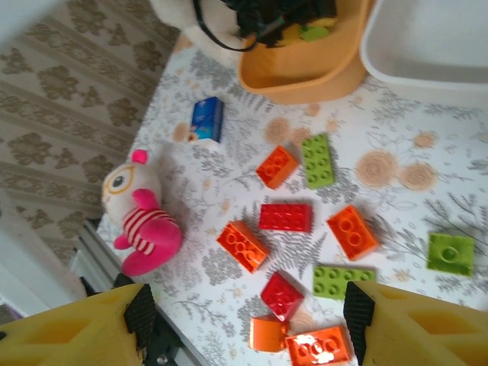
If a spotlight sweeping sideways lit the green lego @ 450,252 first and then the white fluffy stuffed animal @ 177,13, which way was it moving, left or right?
left
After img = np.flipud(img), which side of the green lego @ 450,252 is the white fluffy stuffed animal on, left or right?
left
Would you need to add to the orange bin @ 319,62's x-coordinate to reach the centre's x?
no
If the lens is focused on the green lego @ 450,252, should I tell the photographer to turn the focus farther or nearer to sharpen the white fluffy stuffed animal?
farther
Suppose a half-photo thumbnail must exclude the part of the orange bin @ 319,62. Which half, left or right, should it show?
left
